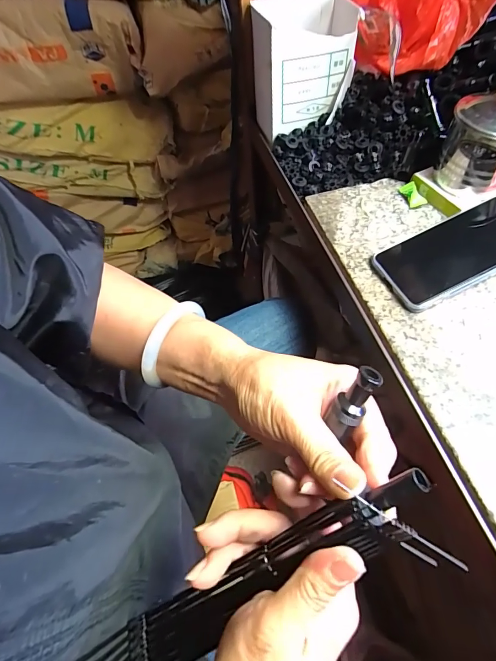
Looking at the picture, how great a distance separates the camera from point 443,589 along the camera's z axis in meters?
0.73

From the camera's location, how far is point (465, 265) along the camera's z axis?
1.071 feet

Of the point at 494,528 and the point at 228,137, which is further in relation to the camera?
the point at 228,137

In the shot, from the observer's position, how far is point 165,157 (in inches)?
37.23

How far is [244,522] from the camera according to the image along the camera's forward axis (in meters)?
0.23

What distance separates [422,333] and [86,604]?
0.962 feet

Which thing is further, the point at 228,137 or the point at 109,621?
the point at 228,137

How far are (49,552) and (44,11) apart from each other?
0.94 meters

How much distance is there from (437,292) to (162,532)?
0.30 meters

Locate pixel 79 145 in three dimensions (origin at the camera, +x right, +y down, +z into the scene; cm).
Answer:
(-43.4, -48.4, 92.7)

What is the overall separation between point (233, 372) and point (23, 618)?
5.41 inches

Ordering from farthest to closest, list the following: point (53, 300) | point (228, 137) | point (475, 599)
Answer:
point (228, 137) > point (475, 599) > point (53, 300)

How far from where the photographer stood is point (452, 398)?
286 mm

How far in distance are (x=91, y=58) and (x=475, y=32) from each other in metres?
0.77

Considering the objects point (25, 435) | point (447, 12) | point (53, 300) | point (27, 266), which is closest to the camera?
point (25, 435)

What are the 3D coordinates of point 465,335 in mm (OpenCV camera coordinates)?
(192, 3, 312)

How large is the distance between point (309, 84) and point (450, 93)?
17.6 centimetres

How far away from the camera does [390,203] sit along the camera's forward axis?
0.41 m

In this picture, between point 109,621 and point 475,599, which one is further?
point 475,599

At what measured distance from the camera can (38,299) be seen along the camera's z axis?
0.27 metres

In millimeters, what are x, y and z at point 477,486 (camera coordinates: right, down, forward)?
(157, 104, 254)

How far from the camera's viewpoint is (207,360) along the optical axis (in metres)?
0.25

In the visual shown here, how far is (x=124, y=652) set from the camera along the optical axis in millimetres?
274
